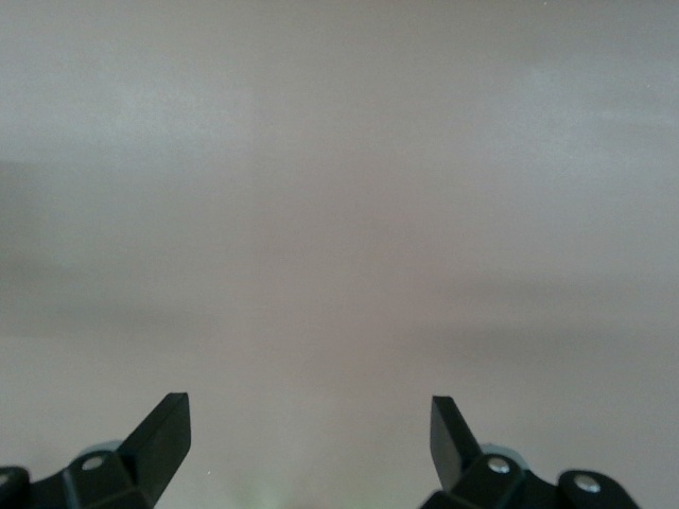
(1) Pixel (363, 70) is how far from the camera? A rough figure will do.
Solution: Roughly 53 cm.
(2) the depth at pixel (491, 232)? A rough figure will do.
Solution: Roughly 56 cm.
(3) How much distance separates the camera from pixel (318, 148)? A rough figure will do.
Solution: Roughly 55 cm.
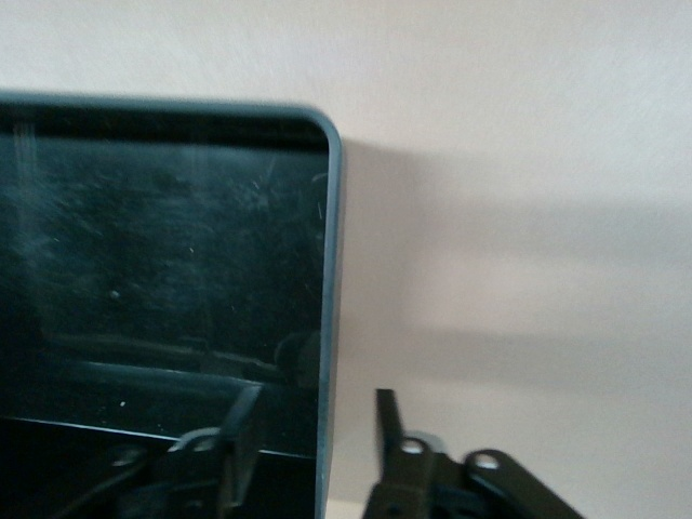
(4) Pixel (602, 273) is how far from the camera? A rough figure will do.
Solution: Roughly 24 cm.
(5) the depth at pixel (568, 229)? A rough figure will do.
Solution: Roughly 24 cm.
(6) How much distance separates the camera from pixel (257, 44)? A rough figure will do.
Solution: Roughly 23 cm.
